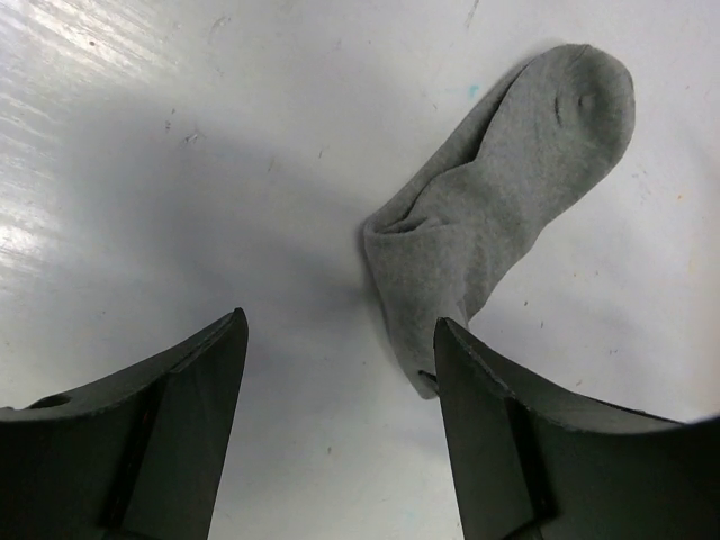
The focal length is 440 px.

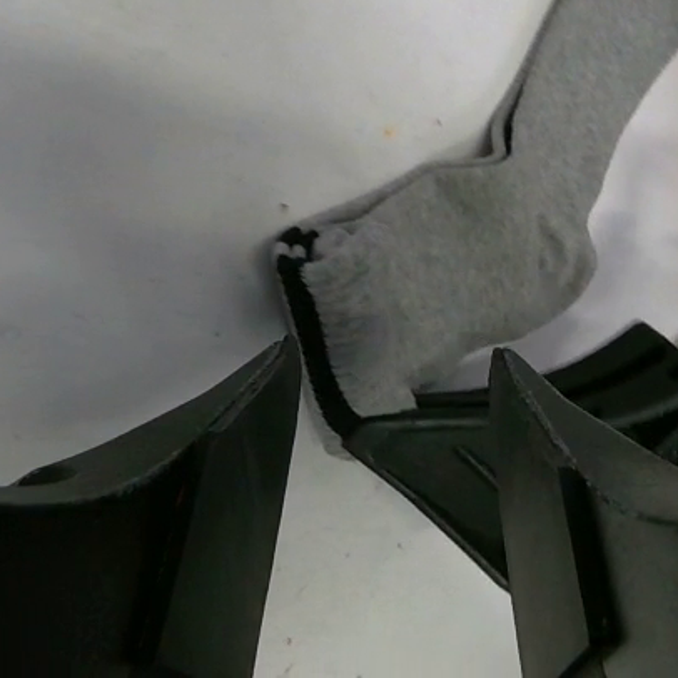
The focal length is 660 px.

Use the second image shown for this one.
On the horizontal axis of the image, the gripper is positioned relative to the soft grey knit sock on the left.
